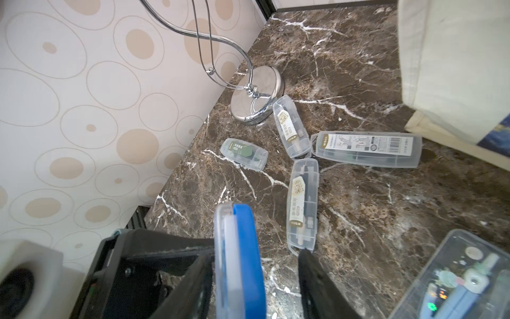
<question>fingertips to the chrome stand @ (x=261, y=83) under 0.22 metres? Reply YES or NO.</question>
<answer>NO.</answer>
